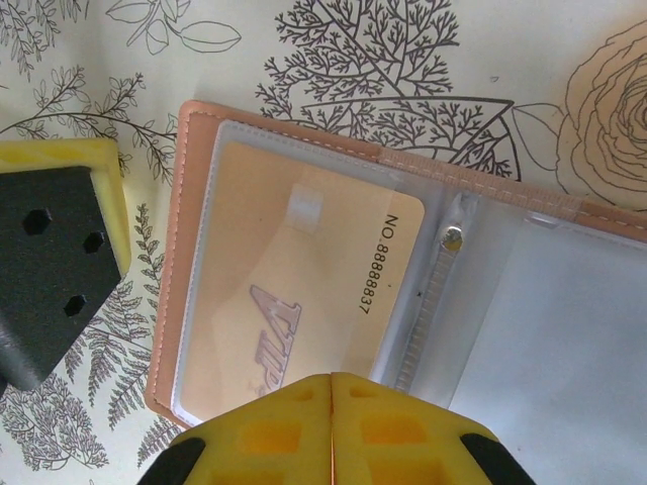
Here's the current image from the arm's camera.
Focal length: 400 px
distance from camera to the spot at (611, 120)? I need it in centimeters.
7.9 cm
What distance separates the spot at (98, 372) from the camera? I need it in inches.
6.0 in
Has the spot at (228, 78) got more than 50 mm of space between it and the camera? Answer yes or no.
Yes
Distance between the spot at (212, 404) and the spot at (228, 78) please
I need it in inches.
3.9 in
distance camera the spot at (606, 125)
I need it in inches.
3.1 in
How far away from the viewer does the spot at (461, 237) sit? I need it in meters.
0.090 m
